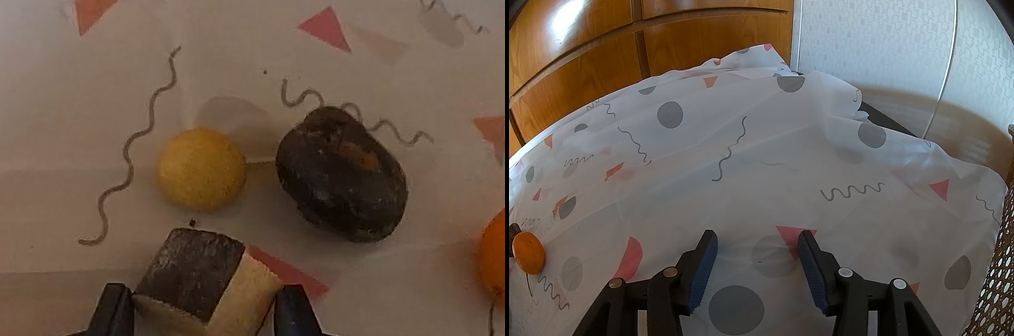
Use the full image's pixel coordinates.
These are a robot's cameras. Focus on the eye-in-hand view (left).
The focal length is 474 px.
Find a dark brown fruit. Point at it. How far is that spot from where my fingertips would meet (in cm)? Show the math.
Where the fingertips would meet: pixel (201, 296), depth ≈ 13.1 cm
Dark brown fruit: pixel (341, 175), depth ≈ 13.4 cm
Forward = object depth − fingertip depth = 13.4 − 13.1 = 0.3 cm
Right of the fingertips ≈ 4.1 cm
Down from the fingertips ≈ -3.4 cm
Distance = √(forward² + right² + down²) = √(0.3² + 4.1² + (-3.4)²) = 5.3 cm
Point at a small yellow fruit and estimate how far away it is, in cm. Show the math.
Position in the image: (203, 167)
Edge pixels: (159, 156), (244, 184)
Size in the image = √((244 − 159)² + (184 − 156)²) = 89 px
Actual size ≈ 2.7 cm
Distance from the camera = focal length × actual size / size in the image = 474 × 2.7 / 89 = 14.4 cm
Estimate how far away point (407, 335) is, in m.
0.137
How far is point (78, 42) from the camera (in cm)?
17.1
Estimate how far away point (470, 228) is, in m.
0.163
